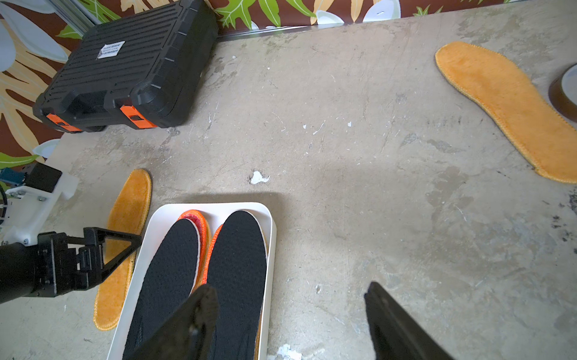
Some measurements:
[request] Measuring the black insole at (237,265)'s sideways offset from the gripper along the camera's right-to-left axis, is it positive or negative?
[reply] positive
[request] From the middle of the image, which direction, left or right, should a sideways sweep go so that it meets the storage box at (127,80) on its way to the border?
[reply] left
